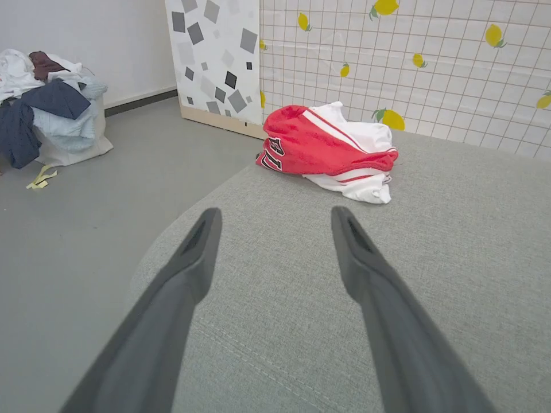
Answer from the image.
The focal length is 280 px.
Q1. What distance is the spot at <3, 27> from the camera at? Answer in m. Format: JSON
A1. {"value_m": 1.042}

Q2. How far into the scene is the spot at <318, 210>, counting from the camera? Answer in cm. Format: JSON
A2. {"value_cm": 32.7}

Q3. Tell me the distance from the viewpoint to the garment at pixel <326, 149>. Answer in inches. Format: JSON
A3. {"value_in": 14.0}

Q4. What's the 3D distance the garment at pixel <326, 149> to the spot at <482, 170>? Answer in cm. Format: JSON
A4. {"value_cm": 22.7}

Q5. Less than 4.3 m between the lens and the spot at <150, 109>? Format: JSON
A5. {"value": true}

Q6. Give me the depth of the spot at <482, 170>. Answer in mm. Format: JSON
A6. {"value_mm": 390}

